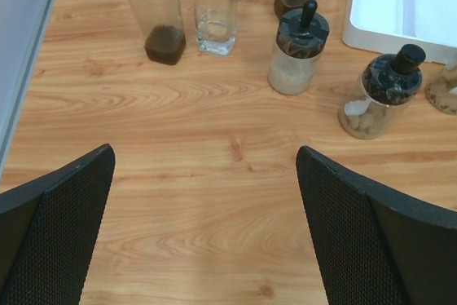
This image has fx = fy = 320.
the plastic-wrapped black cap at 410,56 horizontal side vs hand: right
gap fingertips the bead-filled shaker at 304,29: 0.29 m
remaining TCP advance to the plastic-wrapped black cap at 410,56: 0.17 m
